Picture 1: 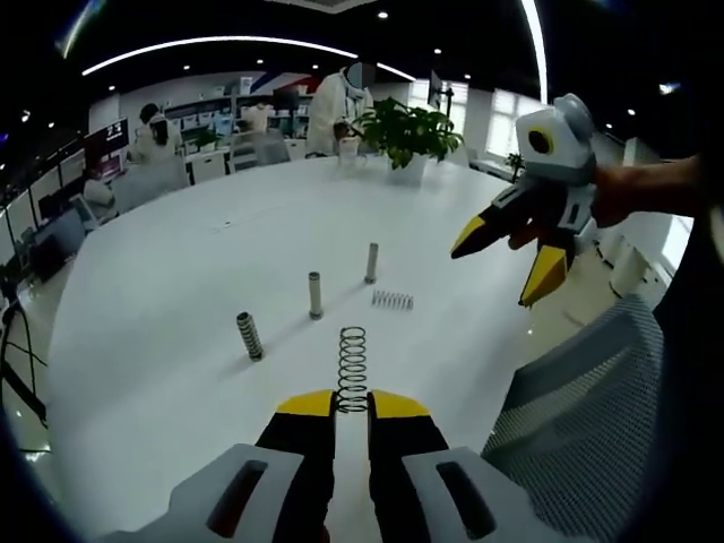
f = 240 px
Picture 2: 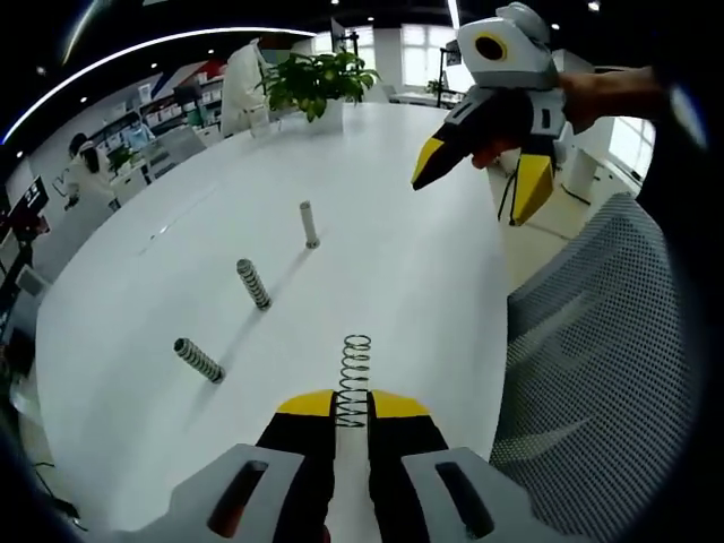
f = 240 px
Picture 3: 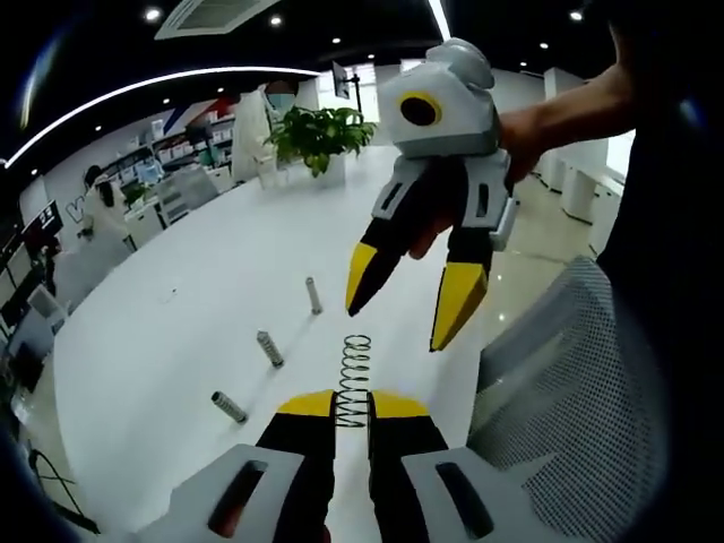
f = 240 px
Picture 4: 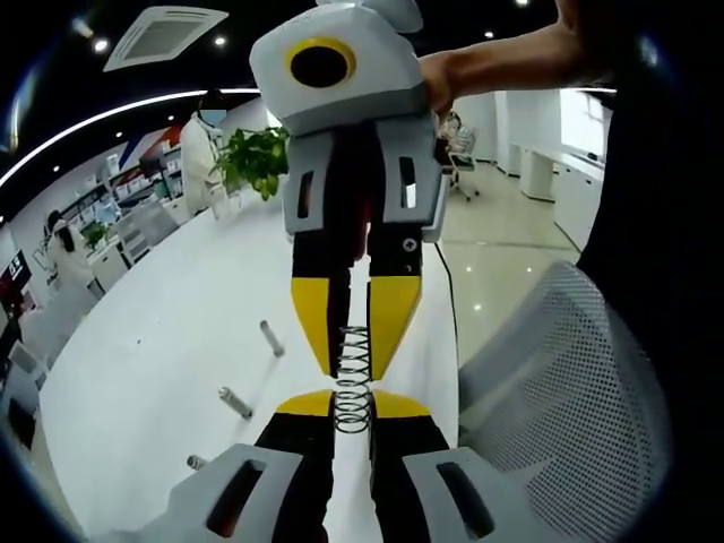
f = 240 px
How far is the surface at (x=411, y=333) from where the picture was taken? About 0.304 meters
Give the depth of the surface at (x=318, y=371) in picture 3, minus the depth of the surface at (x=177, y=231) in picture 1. -0.184 meters
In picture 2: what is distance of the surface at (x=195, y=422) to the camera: About 0.144 meters
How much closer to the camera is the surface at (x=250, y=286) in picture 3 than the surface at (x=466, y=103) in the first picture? 3.487 meters
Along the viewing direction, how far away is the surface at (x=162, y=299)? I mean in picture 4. About 0.462 meters
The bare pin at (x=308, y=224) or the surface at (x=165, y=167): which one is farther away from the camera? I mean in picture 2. The surface at (x=165, y=167)
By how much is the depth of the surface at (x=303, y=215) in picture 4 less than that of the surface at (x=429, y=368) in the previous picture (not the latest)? 0.139 meters
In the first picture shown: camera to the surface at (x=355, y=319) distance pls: About 0.280 meters
